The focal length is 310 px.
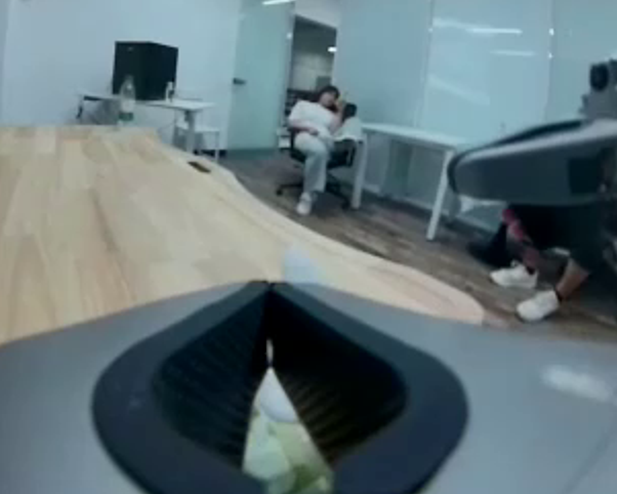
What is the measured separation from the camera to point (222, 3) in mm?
2764

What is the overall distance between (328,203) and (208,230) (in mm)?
2564

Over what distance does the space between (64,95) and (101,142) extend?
237.1 cm

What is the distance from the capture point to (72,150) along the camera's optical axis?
69.8 centimetres

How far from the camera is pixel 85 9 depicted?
6.094 feet

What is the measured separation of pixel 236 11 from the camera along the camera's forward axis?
9.629 ft

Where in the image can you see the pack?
(281, 449)

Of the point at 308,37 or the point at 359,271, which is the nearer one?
the point at 359,271

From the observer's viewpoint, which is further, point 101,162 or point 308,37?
point 308,37

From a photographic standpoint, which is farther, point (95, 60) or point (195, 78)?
point (195, 78)

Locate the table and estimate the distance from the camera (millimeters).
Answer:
(17, 224), 349 millimeters

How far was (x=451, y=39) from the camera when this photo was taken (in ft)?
7.802

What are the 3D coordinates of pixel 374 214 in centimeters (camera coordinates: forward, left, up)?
(292.1, -61.5, 29.0)

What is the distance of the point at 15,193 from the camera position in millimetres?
417

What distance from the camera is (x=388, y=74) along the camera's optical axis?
2958 millimetres

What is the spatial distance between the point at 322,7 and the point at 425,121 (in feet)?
7.538

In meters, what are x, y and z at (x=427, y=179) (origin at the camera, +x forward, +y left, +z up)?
(3.071, -1.227, 0.635)

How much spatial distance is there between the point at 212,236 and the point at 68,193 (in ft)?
1.003

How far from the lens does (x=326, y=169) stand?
267.6cm
